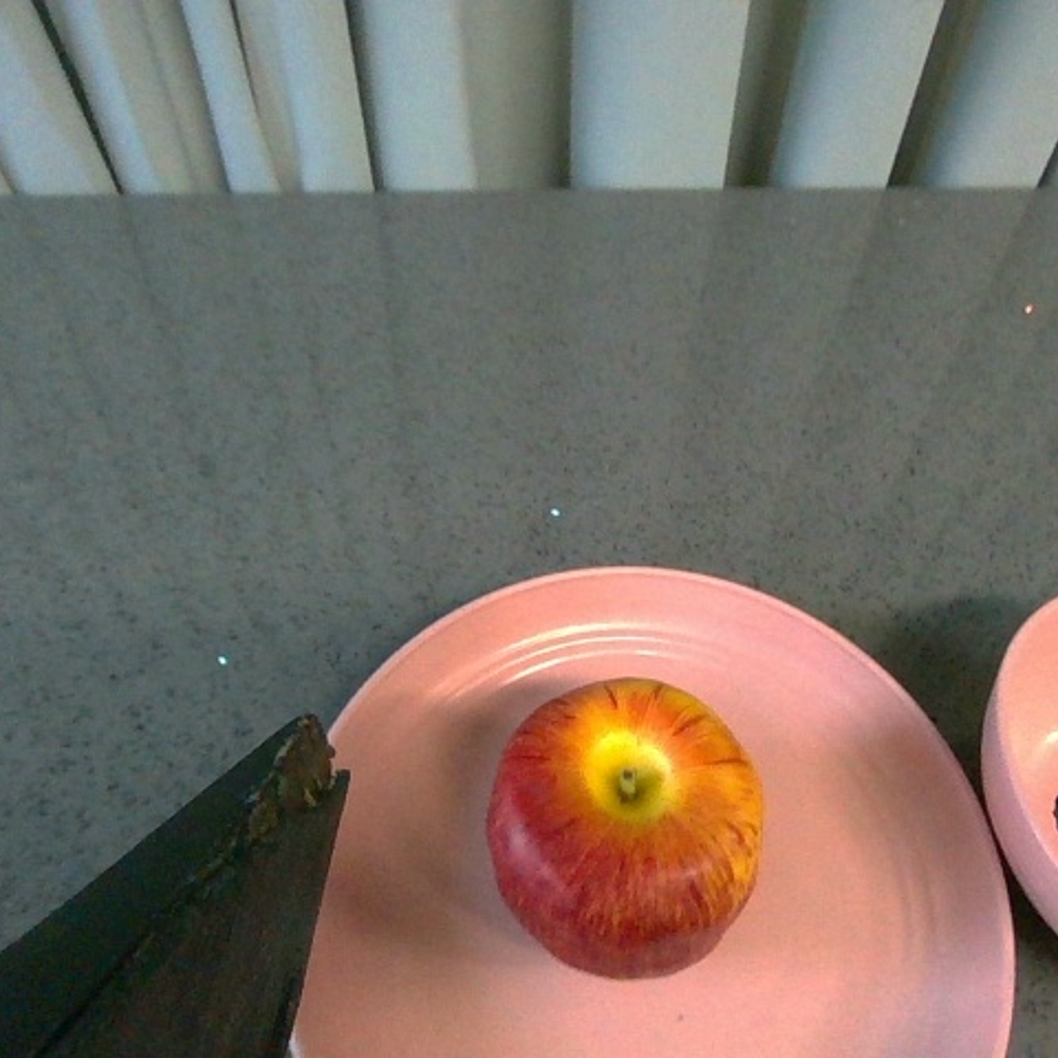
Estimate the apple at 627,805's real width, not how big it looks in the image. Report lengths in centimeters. 6.6
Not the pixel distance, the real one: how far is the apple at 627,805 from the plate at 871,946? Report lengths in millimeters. 98
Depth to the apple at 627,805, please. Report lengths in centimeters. 20.7
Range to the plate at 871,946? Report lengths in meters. 0.249
